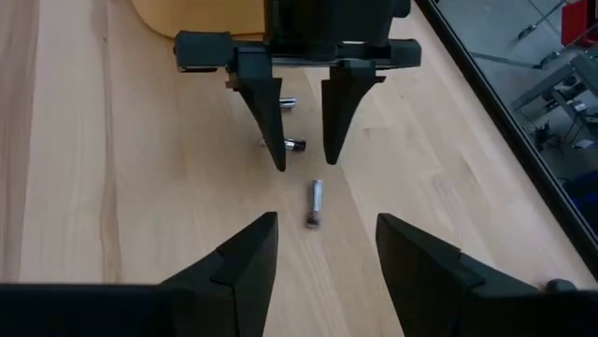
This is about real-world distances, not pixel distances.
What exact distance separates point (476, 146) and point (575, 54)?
3862mm

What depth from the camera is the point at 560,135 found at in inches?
96.15

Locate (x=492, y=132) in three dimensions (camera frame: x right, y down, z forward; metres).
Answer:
(0.273, -0.054, 0.424)

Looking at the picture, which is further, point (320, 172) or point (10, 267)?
point (320, 172)

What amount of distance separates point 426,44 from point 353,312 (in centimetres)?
43.1

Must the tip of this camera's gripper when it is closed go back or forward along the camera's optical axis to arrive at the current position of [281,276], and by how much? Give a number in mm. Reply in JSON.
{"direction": "forward", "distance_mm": 104}

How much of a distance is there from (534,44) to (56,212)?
452.6 cm

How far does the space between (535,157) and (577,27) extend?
3835 millimetres

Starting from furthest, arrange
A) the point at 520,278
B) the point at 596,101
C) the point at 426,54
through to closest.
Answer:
1. the point at 596,101
2. the point at 426,54
3. the point at 520,278

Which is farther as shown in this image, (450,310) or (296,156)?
(296,156)

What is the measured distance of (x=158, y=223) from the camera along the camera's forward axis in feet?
0.651

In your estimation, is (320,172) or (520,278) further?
(520,278)

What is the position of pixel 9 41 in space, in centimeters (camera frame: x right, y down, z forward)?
(-21.3, -9.4, 21.8)

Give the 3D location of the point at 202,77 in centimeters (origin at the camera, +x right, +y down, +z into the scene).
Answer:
(-8.9, -8.5, 27.2)

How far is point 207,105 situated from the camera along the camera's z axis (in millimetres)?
260

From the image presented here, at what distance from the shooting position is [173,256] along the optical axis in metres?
0.192

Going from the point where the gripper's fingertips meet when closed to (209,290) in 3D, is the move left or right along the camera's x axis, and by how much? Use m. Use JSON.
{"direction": "left", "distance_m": 0.027}

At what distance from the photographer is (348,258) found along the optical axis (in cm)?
24.0

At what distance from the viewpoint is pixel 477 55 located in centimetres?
265.9

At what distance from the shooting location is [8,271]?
6.23 inches

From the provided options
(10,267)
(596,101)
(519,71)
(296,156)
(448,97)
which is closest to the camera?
(10,267)

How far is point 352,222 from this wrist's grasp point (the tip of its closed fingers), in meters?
0.155

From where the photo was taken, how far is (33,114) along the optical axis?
0.200 m

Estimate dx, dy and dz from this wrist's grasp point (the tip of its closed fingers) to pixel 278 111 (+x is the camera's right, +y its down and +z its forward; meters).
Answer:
(-0.025, -0.058, 0.094)

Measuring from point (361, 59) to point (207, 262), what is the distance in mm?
190

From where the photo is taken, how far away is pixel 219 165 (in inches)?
9.31

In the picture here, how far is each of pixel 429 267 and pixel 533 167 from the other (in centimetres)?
43.8
